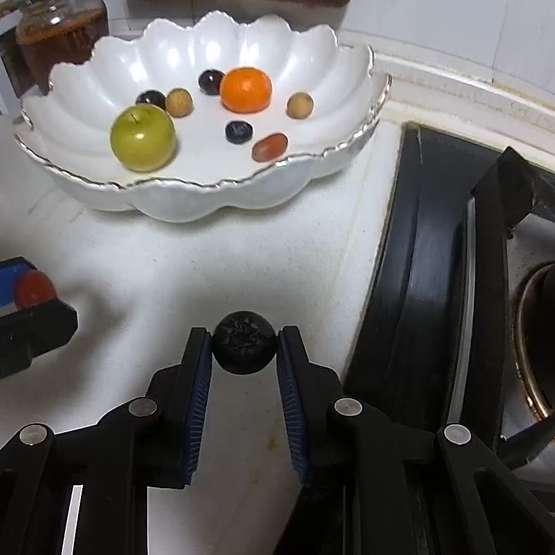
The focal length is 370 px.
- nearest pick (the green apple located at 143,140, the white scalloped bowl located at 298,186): the white scalloped bowl
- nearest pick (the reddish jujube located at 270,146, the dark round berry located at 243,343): the dark round berry
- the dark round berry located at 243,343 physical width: 22 mm
